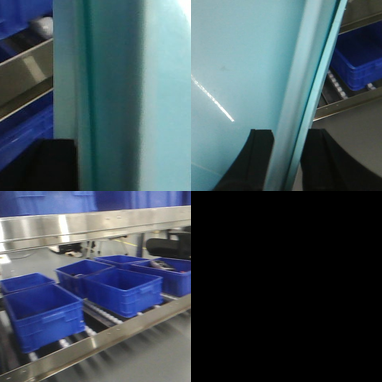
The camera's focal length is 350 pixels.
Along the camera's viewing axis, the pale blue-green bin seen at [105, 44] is 9.3 centimetres out.
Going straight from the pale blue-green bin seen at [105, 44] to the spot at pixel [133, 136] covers 2.5 centimetres.
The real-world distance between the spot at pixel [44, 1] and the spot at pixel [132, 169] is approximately 48.2 centimetres.
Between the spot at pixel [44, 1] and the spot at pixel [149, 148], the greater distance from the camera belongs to the spot at pixel [44, 1].
